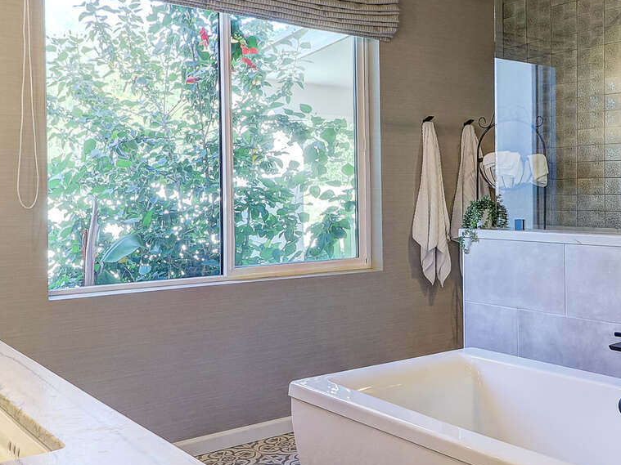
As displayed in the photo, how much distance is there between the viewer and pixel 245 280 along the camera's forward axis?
389 cm

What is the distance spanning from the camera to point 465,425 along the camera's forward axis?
290cm

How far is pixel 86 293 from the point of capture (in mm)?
3503

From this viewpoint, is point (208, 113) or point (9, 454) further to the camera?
point (208, 113)

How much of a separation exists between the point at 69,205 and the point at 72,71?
0.57m

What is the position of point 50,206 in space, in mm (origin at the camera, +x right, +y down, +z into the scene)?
(-1036, -113, 3444)

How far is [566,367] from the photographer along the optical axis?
289cm

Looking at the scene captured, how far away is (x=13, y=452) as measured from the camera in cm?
110

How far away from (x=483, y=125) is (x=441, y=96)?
352mm

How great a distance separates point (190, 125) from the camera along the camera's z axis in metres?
3.78

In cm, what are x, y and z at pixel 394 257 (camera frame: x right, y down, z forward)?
(50, 14, 439)

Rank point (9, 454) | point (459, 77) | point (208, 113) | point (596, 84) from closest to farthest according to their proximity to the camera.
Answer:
point (9, 454) → point (596, 84) → point (208, 113) → point (459, 77)

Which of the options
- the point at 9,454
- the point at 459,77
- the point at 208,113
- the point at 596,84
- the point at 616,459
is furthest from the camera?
the point at 459,77

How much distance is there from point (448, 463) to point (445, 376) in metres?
0.91

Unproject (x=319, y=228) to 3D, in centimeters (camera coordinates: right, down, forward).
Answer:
(7, -2, 422)

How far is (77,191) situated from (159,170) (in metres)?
0.37

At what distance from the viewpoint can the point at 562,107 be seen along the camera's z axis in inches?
125

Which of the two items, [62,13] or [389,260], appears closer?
[62,13]

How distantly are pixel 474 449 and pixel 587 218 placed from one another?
1504 millimetres

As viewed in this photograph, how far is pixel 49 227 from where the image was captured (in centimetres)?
343

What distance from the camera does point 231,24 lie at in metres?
3.86

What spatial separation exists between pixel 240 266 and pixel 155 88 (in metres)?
0.94

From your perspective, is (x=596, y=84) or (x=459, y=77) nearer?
(x=596, y=84)
